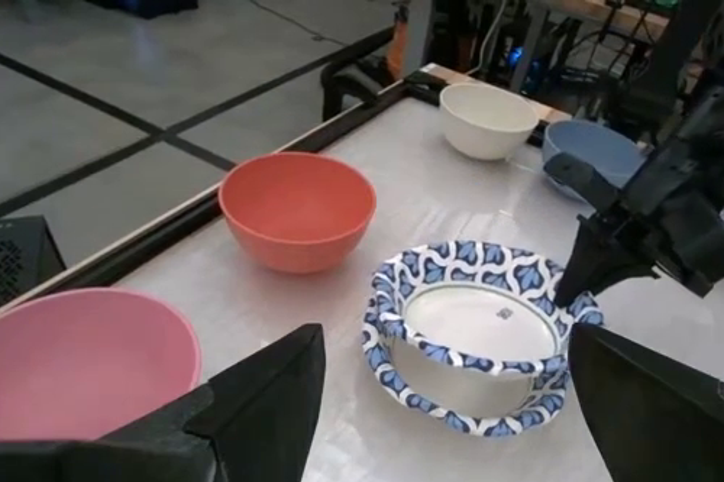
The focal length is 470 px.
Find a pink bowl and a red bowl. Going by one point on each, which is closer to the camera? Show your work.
Pink bowl: at (86, 359), depth ≈ 33.8 cm
Red bowl: at (299, 200), depth ≈ 52.1 cm
Comparison: 33.8 < 52.1
Answer: pink bowl
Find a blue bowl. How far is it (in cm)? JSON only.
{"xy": [597, 145], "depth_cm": 73.6}
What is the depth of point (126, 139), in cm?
223.7
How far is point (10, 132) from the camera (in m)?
2.10
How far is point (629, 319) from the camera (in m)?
0.53
